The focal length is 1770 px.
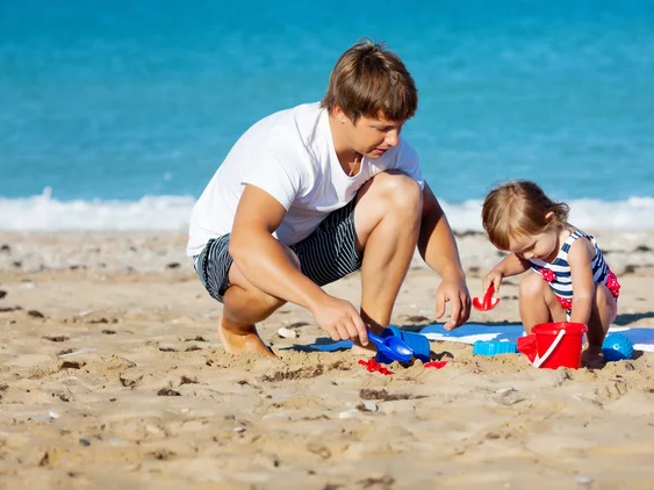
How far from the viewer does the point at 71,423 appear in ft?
18.3

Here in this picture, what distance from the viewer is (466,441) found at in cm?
500

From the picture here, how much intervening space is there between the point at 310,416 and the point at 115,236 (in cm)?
1554

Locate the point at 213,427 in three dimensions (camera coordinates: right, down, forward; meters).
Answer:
(-0.35, 0.56, 5.38)

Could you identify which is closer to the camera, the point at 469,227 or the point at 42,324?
the point at 42,324

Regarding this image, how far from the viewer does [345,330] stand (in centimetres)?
614

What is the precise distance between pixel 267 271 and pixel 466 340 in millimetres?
2526

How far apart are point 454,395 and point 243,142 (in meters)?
1.91

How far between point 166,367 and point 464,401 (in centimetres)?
208

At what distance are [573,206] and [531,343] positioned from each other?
1887 centimetres

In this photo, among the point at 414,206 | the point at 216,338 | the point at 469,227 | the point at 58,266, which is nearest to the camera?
the point at 414,206

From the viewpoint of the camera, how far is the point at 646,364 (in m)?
7.23

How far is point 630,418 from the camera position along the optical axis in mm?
5352

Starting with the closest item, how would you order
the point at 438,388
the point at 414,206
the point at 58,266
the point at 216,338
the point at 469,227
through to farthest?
1. the point at 438,388
2. the point at 414,206
3. the point at 216,338
4. the point at 58,266
5. the point at 469,227

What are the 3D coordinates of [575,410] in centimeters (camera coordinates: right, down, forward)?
(77, 51, 550)

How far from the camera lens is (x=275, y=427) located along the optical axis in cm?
536

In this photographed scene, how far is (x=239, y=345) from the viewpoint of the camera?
25.8ft

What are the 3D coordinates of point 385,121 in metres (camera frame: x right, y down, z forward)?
(0.22, -0.46, 6.62)

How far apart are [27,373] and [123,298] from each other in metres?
5.35

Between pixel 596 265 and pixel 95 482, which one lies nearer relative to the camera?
pixel 95 482

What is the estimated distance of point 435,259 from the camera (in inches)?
307

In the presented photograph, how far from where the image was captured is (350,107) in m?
6.68

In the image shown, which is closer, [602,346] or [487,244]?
[602,346]
